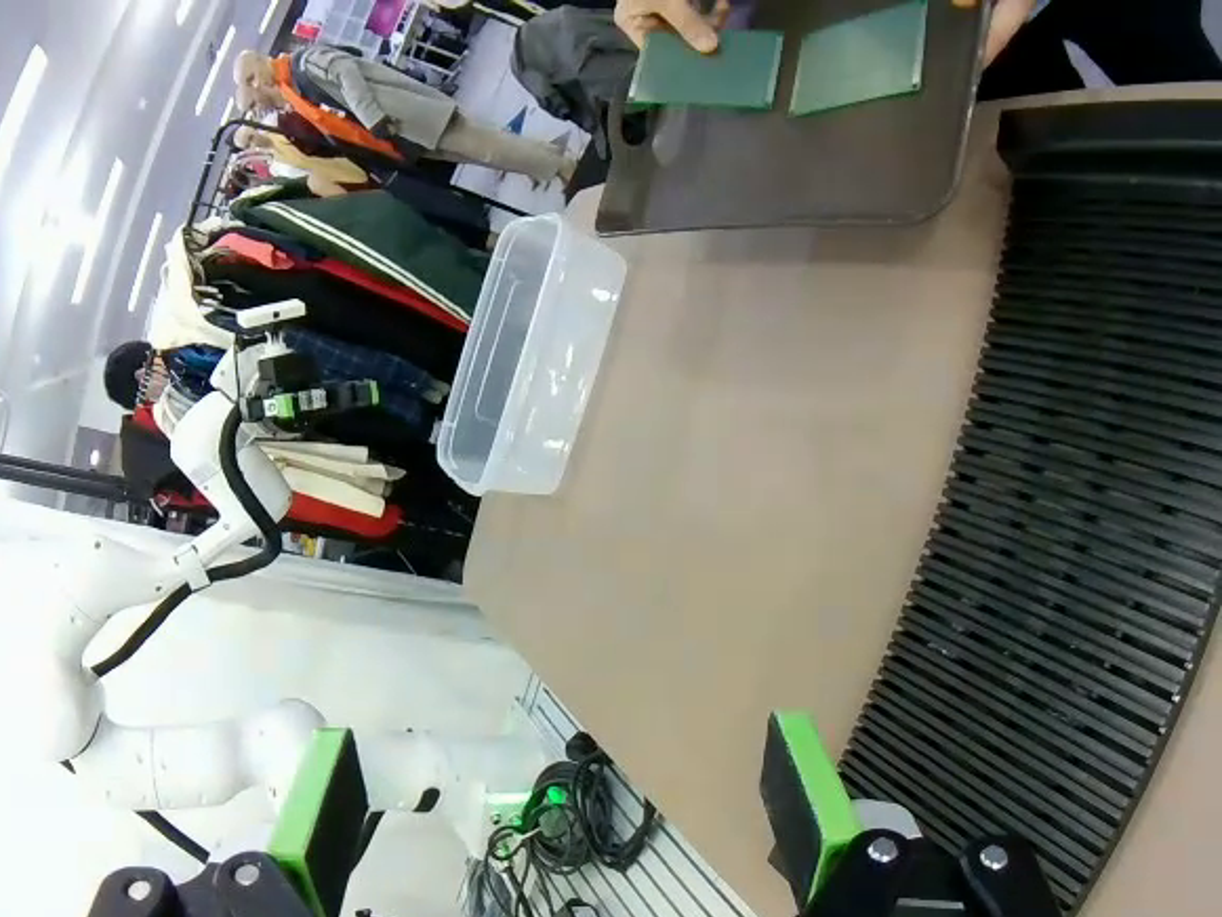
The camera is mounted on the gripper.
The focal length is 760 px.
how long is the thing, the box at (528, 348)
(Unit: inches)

11.9 inches

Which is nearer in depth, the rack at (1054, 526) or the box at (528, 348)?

The rack

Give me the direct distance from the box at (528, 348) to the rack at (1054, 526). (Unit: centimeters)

56.6 centimeters

